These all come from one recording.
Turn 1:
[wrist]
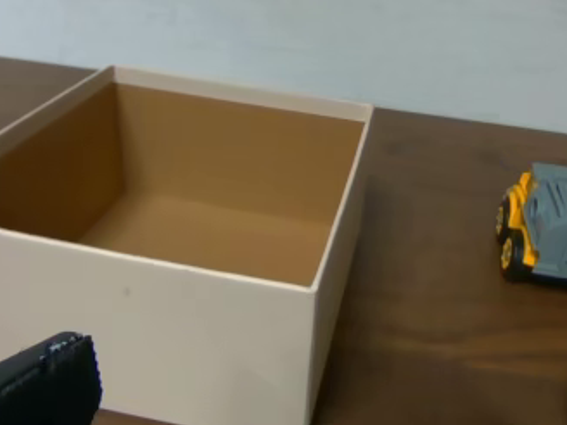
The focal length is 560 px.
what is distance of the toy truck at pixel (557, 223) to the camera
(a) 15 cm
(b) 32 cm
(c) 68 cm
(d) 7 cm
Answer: b
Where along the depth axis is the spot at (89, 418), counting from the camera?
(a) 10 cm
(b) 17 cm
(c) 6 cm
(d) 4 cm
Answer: a
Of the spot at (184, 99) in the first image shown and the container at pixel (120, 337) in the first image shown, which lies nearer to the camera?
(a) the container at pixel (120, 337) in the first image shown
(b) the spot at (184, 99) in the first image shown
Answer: a
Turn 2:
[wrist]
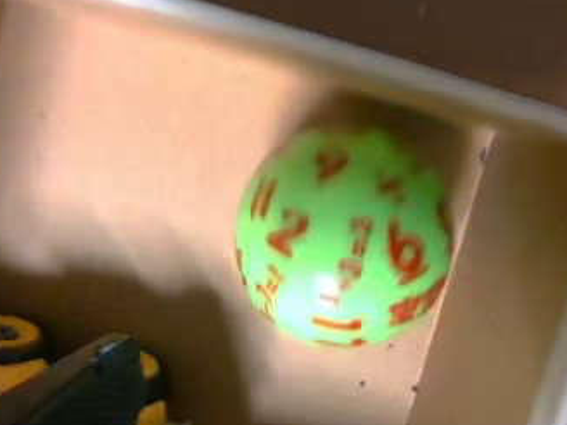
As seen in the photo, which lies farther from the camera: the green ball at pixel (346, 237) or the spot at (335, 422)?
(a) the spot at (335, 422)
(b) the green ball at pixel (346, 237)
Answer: a
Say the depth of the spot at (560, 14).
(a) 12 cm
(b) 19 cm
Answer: b
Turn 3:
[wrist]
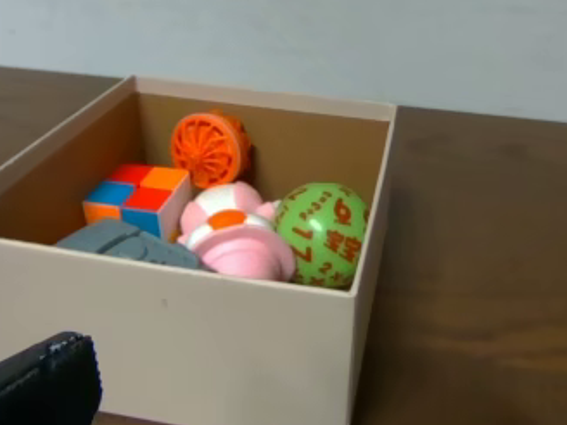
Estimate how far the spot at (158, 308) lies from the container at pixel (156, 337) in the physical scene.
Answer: 2 cm.
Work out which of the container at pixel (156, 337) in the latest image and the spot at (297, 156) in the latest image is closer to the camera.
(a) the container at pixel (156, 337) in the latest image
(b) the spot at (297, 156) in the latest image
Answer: a
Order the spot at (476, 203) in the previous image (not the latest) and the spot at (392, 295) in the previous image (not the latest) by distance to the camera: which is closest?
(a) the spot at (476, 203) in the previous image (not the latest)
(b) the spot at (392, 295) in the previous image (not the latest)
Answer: b
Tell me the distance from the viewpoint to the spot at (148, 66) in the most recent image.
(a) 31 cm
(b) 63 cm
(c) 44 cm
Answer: b
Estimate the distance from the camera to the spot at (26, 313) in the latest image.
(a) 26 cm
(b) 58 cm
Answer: a
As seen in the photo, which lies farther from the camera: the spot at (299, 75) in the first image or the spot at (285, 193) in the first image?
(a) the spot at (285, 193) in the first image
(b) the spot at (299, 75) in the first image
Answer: b
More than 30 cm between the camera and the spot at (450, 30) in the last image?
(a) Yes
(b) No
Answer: a
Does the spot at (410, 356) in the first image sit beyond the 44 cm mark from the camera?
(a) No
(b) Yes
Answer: a
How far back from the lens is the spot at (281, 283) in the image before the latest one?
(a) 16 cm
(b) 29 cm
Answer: a
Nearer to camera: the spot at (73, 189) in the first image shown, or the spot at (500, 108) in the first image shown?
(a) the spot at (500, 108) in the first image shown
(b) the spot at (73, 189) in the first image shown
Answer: b
